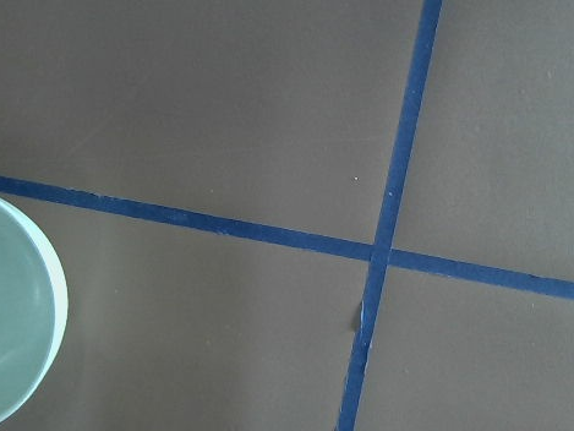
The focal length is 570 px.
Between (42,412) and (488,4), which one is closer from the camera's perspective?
(488,4)

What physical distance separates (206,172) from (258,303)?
8.3 centimetres

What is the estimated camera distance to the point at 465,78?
0.323 meters

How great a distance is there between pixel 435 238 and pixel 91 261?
20.4cm

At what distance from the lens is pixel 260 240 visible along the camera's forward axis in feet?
1.087

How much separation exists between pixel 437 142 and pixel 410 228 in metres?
0.051

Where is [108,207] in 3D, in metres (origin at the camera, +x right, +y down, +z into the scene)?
(-0.107, -0.005, 0.334)

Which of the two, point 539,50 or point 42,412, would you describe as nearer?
point 539,50

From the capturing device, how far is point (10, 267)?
0.330 meters

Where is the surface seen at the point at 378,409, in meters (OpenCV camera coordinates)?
(0.054, 0.114, 0.334)

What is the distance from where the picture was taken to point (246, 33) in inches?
12.81

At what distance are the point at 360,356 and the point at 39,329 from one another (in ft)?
0.624

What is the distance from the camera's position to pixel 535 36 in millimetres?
321

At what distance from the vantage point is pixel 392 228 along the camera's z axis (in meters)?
0.329

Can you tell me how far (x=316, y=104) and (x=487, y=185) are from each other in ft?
0.352

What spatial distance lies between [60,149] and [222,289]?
0.127m

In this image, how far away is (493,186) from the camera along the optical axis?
1.069ft

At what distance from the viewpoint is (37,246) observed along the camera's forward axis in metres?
0.313

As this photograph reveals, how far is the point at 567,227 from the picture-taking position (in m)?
0.326

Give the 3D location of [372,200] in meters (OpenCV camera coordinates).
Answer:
(0.049, -0.009, 0.328)
